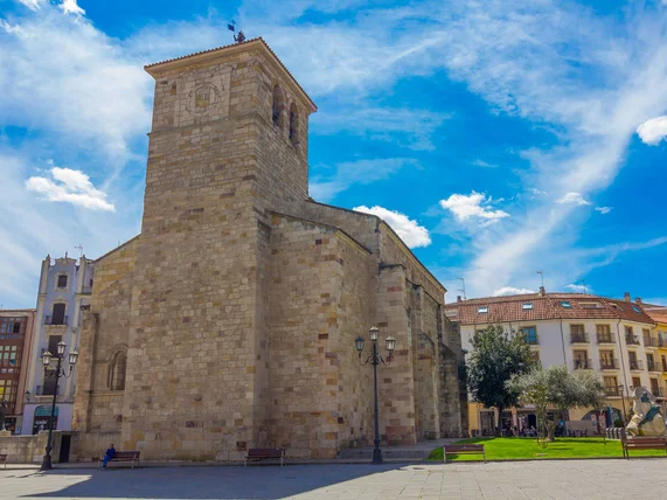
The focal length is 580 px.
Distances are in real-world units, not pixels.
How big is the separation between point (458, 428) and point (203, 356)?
45.2 ft

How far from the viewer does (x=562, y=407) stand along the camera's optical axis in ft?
92.7

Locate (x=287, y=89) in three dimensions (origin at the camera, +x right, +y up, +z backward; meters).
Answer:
(-1.86, 6.54, -23.47)

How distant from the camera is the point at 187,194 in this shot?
2060 cm

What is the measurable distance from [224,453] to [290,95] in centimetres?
1410

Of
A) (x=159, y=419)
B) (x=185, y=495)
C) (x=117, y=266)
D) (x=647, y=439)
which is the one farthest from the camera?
(x=117, y=266)

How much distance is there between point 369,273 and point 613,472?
465 inches

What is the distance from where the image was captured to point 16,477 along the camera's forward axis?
1639cm

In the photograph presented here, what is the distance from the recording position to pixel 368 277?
2230cm

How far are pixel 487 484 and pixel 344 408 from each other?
26.2ft

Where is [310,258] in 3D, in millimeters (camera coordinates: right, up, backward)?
(-784, -293, -19293)

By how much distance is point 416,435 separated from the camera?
2267 centimetres

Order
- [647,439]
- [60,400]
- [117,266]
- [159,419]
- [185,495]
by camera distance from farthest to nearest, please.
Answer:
[60,400]
[117,266]
[159,419]
[647,439]
[185,495]

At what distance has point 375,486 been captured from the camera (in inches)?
427

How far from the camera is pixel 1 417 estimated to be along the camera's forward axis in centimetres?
2779

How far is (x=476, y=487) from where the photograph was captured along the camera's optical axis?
33.7ft

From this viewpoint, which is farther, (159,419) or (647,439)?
(159,419)

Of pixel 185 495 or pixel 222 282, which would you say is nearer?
pixel 185 495

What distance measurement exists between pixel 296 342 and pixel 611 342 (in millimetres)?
33964

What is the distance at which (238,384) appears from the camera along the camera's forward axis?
1777cm

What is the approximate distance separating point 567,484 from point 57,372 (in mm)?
14352

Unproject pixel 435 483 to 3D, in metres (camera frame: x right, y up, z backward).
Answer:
(1.95, -4.48, -11.09)
